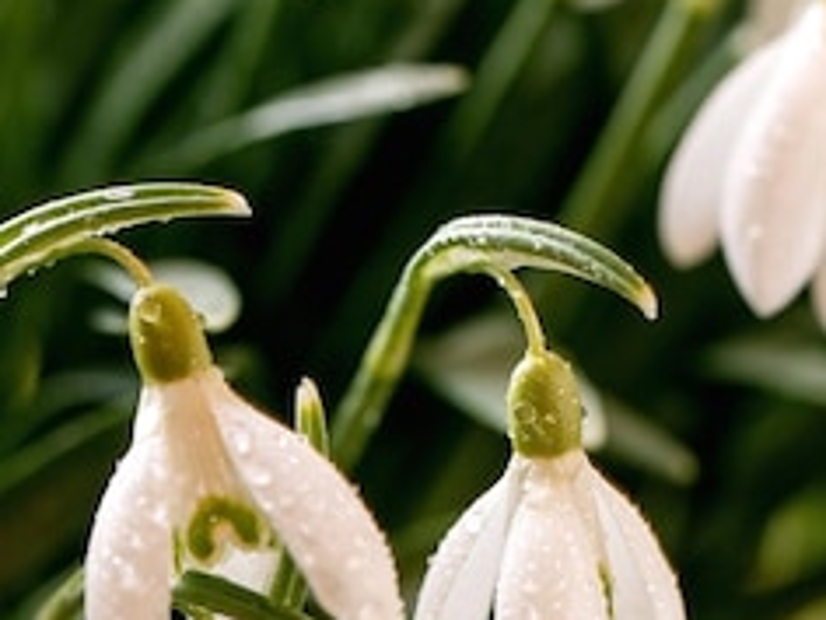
3D distance between the green leaf at (323, 110) and point (470, 33)	3.5 cm
depth at the green leaf at (323, 110)	27.0 cm
point (470, 33) depth estimate	30.2 cm
point (176, 64) distance from lens	29.3 cm
